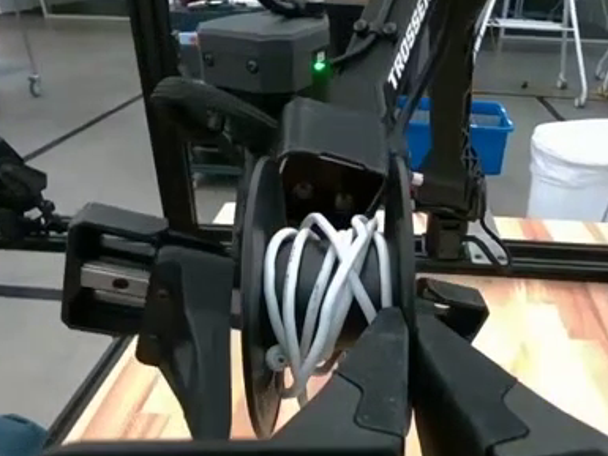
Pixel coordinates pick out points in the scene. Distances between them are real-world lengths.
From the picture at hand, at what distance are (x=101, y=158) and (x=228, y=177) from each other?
0.861 meters

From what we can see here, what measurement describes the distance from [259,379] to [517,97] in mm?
4641

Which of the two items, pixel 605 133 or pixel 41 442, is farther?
pixel 605 133

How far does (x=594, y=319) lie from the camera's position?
581 mm

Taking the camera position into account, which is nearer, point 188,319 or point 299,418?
point 299,418

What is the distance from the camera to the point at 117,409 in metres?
0.498

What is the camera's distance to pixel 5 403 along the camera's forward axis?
1523 mm

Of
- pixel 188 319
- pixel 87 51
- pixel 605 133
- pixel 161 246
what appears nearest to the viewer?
pixel 188 319

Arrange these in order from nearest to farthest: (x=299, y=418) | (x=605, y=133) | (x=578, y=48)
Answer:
1. (x=299, y=418)
2. (x=605, y=133)
3. (x=578, y=48)

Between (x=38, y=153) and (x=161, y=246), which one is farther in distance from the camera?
(x=38, y=153)

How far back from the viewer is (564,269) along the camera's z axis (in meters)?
0.652

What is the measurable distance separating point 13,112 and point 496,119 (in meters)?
3.493

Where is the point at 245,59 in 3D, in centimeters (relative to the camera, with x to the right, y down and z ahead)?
(-2.6, -7.7, 24.1)

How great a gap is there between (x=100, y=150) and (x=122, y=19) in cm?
374.4

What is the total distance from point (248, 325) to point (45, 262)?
229.9 centimetres

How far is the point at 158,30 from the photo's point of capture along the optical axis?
592 mm

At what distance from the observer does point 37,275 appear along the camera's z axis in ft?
6.874

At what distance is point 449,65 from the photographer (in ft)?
1.800

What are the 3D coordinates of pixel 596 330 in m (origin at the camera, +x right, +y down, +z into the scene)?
(0.344, 0.121, 0.563)

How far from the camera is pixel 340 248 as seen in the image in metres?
0.126

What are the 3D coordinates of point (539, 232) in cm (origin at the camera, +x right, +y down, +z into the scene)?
(36.7, 0.7, 76.2)

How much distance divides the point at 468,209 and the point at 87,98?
13.936ft

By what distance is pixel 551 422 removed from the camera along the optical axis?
0.059 meters
